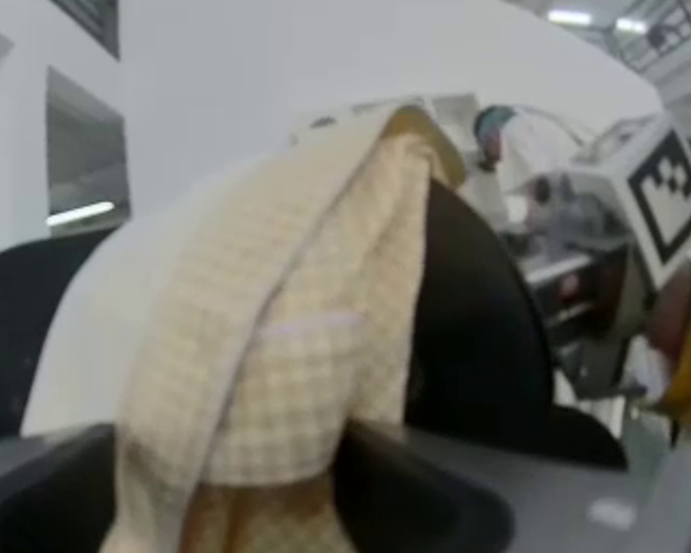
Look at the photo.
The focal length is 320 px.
Prompt: need distance the surface at (24, 392) to the surface at (382, 203)
In inches, please.
Response: 8.6

Prompt: Determine the distance from the surface at (5, 33) to the surface at (244, 412). In inches, please.
Response: 74.3

Prompt: Does this frame include the garment?
Response: yes

